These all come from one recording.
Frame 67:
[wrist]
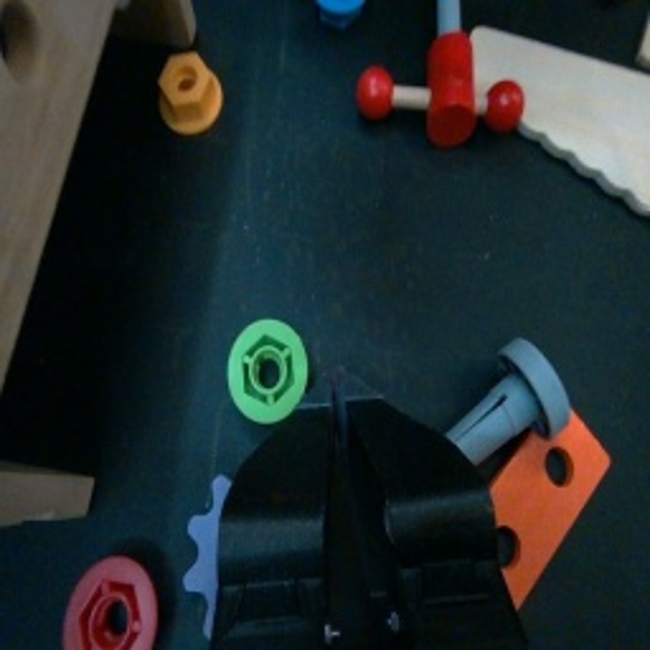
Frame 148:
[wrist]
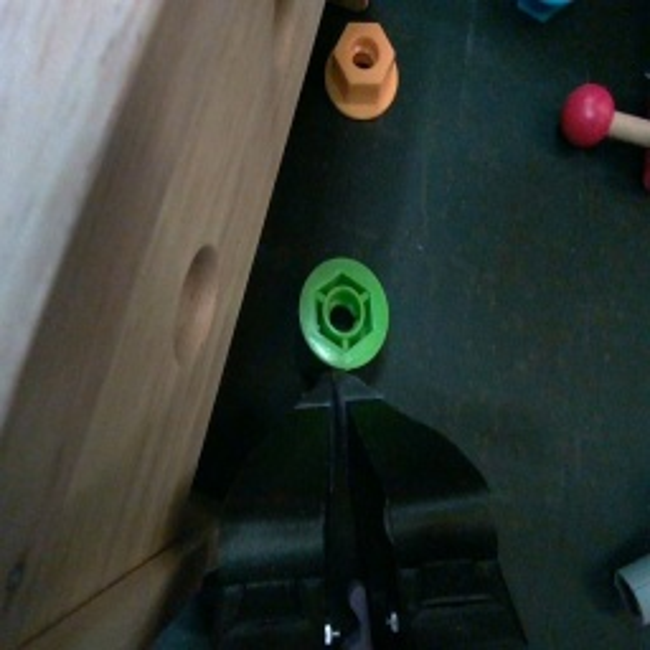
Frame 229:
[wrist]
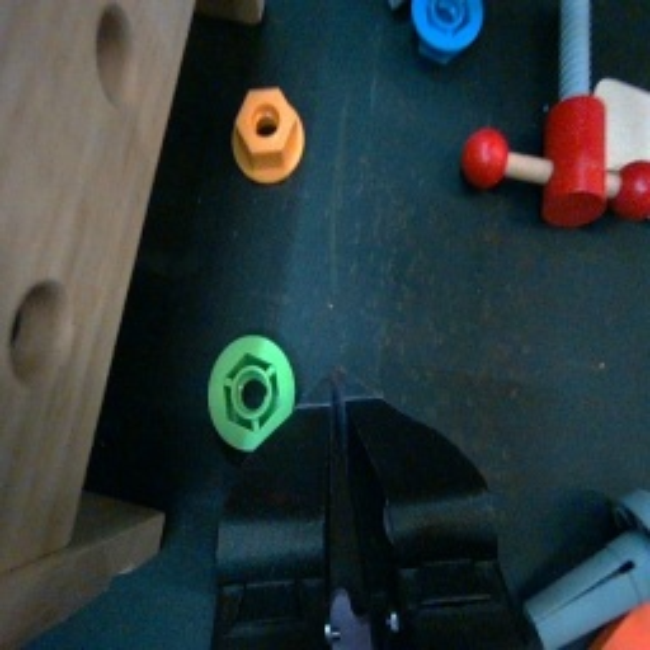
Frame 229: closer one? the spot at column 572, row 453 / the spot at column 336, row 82 The spot at column 572, row 453, by the look of it.
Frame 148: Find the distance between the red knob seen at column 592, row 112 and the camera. It's 6.7 inches away.
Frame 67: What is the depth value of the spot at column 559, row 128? About 8.3 inches from the camera.
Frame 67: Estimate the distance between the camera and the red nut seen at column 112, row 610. 6.3 inches from the camera.
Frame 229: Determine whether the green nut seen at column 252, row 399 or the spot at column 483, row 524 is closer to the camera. Pretty sure it's the spot at column 483, row 524.
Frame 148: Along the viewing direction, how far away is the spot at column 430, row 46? Approximately 7.5 inches.
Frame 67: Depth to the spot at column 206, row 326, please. Its depth is about 7.5 inches.
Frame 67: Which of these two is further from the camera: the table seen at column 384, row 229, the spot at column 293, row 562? The table seen at column 384, row 229.
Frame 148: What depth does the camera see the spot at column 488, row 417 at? Somewhere near 6.3 inches.
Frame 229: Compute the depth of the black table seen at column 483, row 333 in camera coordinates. The camera is 6.9 inches from the black table seen at column 483, row 333.
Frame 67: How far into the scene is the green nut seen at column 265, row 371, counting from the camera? Depth: 7.2 inches.
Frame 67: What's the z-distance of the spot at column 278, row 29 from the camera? Estimated at 9.1 inches.
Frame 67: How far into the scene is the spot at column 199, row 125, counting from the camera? The depth is 8.4 inches.
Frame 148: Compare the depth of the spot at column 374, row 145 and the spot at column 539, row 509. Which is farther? I'd go with the spot at column 374, row 145.
